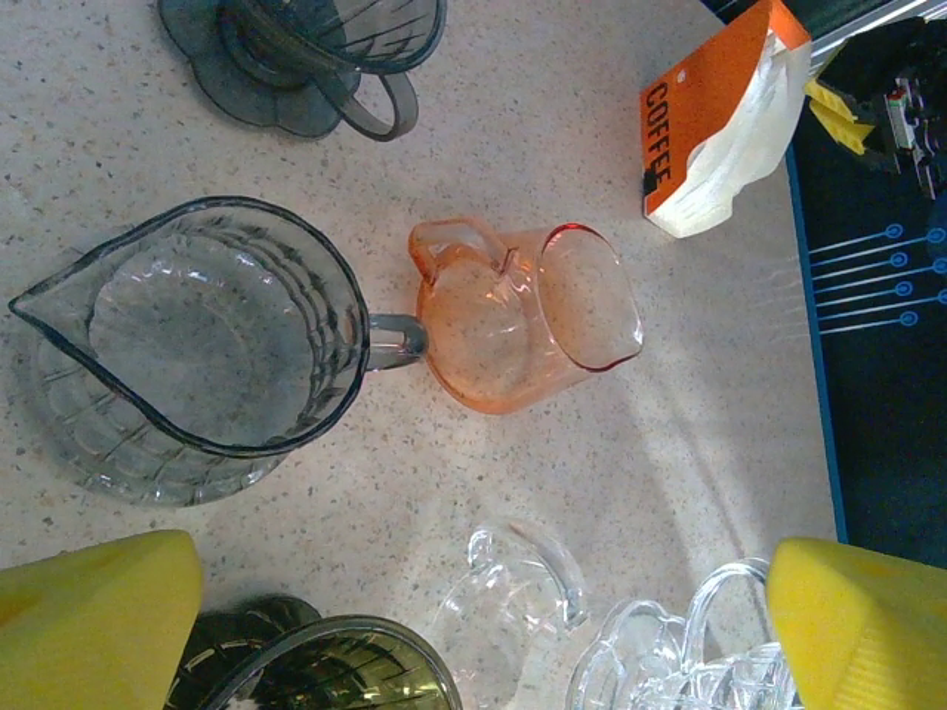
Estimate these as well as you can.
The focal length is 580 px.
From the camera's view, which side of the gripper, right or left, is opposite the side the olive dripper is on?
right
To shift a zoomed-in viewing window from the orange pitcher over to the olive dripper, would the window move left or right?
left
